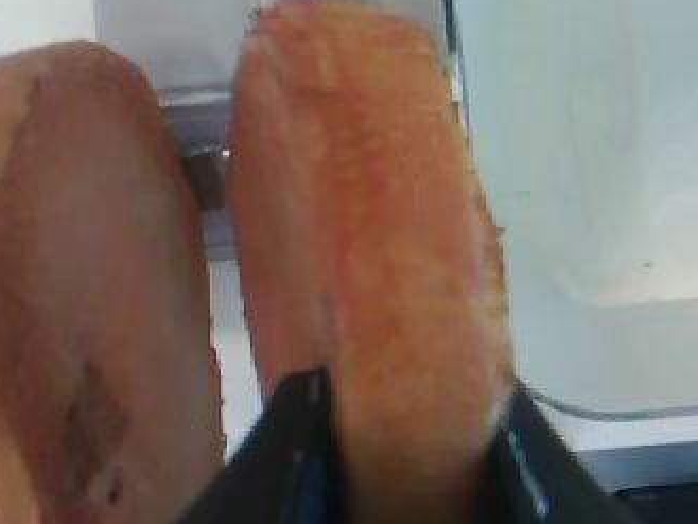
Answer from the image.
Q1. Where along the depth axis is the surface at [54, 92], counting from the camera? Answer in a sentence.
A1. The surface at [54, 92] sits about 5.6 inches away.

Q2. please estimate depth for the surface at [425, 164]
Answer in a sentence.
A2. It's about 3.9 inches away.

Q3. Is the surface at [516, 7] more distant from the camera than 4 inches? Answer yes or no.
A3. yes

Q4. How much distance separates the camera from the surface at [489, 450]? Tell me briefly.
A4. About 3.9 inches from the camera.

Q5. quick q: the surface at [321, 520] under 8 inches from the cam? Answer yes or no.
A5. yes

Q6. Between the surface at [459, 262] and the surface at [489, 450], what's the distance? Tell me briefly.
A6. approx 0.7 inches

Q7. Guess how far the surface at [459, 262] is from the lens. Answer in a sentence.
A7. It's roughly 3.7 inches from the lens.

